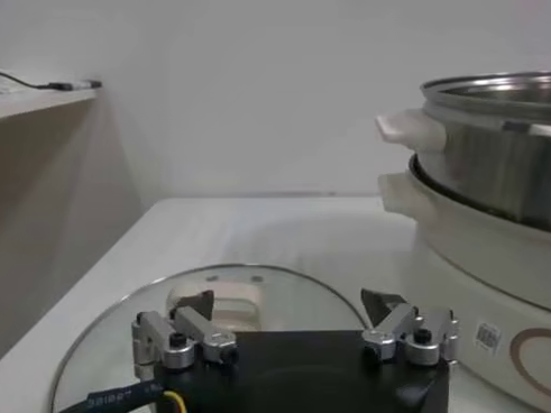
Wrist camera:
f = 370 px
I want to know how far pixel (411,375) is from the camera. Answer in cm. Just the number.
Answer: 14.3
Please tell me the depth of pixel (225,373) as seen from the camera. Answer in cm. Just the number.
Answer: 14.5
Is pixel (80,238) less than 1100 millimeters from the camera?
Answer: Yes
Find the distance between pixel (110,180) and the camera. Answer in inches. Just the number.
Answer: 28.3
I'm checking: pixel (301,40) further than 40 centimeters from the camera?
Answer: Yes
